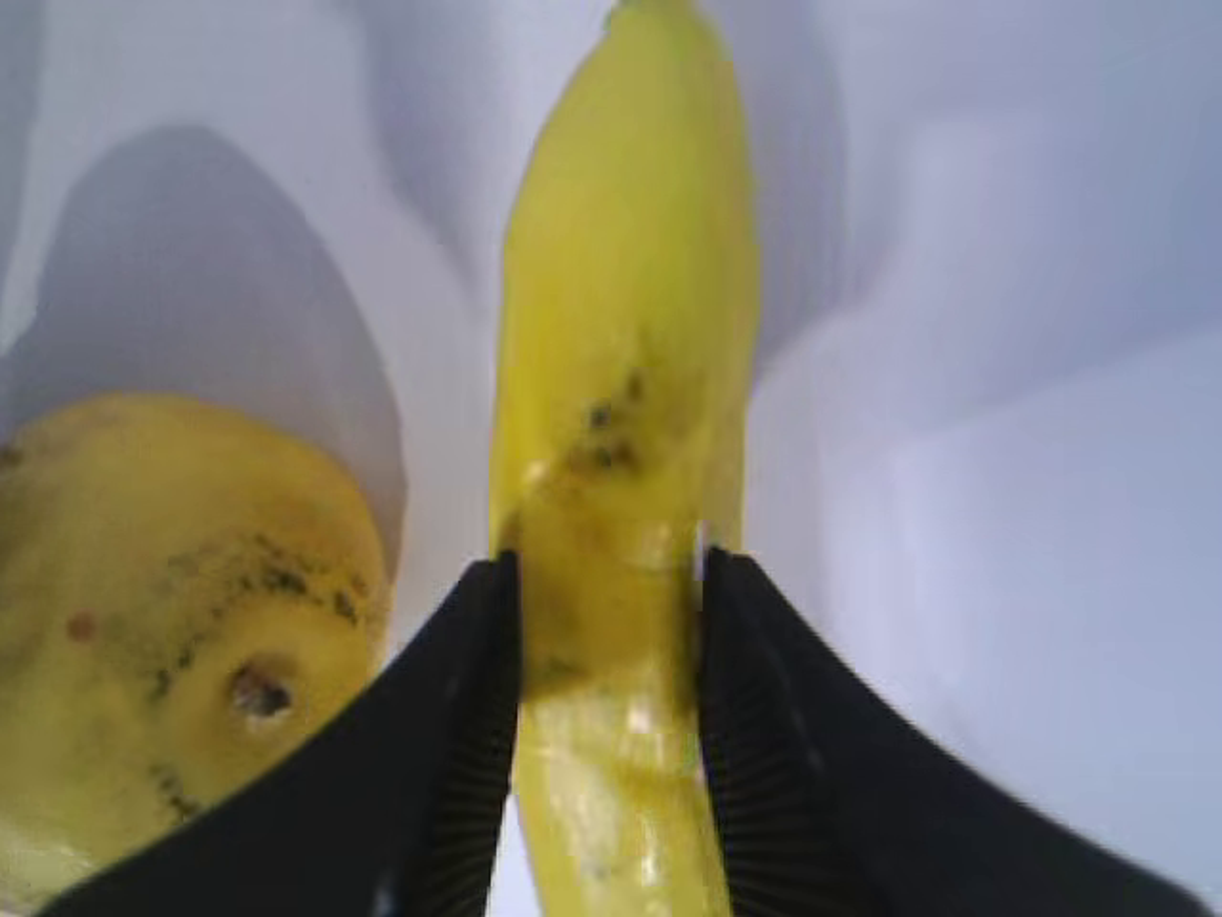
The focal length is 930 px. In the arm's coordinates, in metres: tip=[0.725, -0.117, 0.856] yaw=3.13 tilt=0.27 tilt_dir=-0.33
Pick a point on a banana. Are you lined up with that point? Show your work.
Banana: pixel (621, 440)
Spot straight below the gripper: (606, 620)
Gap right in the picture ≈ 0.003 m
Gap up in the picture ≈ 0.026 m
Picture right, in the arm's axes = (cos(yaw), sin(yaw)) = (cos(3.13), sin(3.13)) = (-1.000, 0.012)
Picture up, in the arm's axes = (-sin(yaw), cos(yaw)) = (-0.012, -1.000)
Move = gap right × picture right + gap up × picture up = 0.003 × (-1.000, 0.012) + 0.026 × (-0.012, -1.000) = (-0.003, -0.026) m
Goal = tip + move = (0.725, -0.117) + (-0.003, -0.026) = (0.722, -0.143) m
Length of the move = √((-0.003)² + (-0.026)²) = 0.026 m
Lined up (within 0.02 m)? 0.026 ≥ 0.02, so no
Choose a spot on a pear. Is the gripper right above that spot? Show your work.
Pear: pixel (174, 629)
Spot straight below the gripper: (606, 620)
Gap right in the picture ≈ -0.053 m
Gap up in the picture ≈ -0.002 m
Picture right, in the arm's axes = (cos(yaw), sin(yaw)) = (cos(3.13), sin(3.13)) = (-1.000, 0.012)
Picture up, in the arm's axes = (-sin(yaw), cos(yaw)) = (-0.012, -1.000)
Move = gap right × picture right + gap up × picture up = -0.053 × (-1.000, 0.012) + (-0.002) × (-0.012, -1.000) = (0.053, 0.001) m
Goal = tip + move = (0.725, -0.117) + (0.053, 0.001) = (0.778, -0.116) m
Length of the move = √(0.053² + 0.001²) = 0.053 m
Lined up (within 0.02 m)? 0.053 ≥ 0.02, so no
